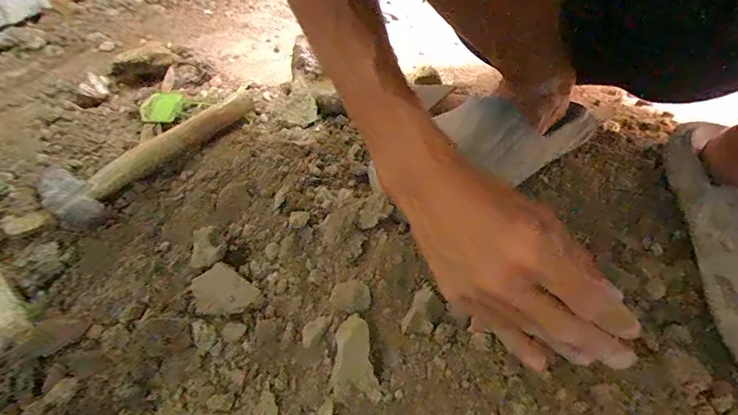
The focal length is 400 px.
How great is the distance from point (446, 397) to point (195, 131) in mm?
379

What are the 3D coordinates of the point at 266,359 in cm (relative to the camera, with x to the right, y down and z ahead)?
(-8.5, 12.6, 33.4)

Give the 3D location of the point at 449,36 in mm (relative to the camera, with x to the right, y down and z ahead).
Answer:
(151, -321, 756)

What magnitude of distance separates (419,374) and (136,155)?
355mm

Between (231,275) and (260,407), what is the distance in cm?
11.0

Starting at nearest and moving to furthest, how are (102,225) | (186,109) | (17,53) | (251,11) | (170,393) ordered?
(170,393) → (102,225) → (186,109) → (17,53) → (251,11)

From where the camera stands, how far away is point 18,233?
1.273ft

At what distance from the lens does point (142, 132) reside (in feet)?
1.572

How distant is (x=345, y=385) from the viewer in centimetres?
30.4

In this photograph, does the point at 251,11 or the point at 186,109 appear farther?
the point at 251,11

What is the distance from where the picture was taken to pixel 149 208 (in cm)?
40.9

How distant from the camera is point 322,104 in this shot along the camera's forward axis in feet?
1.699

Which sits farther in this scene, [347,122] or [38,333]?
[347,122]

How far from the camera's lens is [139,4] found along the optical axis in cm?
83.7

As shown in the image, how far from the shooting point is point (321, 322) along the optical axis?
1.084ft

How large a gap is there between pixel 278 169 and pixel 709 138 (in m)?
0.446

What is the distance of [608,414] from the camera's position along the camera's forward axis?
0.277 m

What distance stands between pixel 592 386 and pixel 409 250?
0.552ft

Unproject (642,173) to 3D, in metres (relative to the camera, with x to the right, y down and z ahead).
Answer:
(0.301, -0.037, 0.443)

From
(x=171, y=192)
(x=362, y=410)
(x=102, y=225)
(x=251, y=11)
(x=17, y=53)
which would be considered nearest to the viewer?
(x=362, y=410)

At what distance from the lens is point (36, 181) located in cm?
41.3

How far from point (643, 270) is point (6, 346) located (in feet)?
1.834

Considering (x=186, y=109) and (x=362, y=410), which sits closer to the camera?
(x=362, y=410)
